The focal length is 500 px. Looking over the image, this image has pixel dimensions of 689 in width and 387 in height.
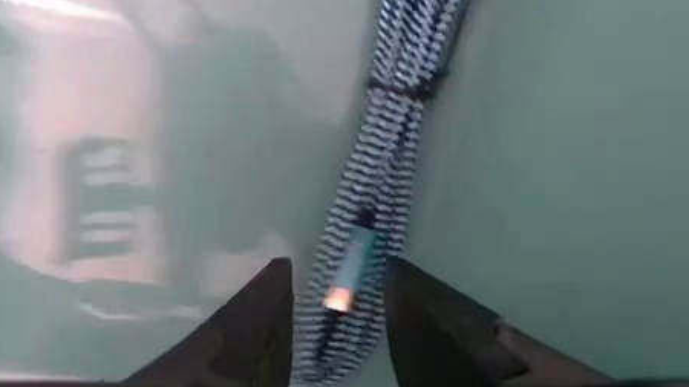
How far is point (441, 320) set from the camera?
0.253 ft

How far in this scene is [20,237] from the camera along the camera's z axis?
13.7cm

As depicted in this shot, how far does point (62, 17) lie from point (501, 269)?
136 millimetres

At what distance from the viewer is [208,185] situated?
13.7 cm

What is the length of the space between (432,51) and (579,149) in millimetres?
44

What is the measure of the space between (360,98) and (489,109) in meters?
0.034

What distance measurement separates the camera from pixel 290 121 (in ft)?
0.442

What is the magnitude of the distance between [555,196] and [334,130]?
5.9cm

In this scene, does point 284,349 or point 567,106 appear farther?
point 567,106

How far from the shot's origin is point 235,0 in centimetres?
12.9

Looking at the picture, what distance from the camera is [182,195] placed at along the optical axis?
13.7 centimetres

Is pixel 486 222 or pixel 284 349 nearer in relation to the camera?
pixel 284 349

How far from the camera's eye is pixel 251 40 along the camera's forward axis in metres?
0.131

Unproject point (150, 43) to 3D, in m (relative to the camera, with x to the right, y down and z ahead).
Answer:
(-0.052, -0.040, 0.129)

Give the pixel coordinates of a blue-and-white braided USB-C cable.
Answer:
(400, 81)

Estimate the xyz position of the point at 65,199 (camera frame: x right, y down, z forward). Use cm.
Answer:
(-8.0, 0.2, 13.6)

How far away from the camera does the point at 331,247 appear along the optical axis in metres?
0.132
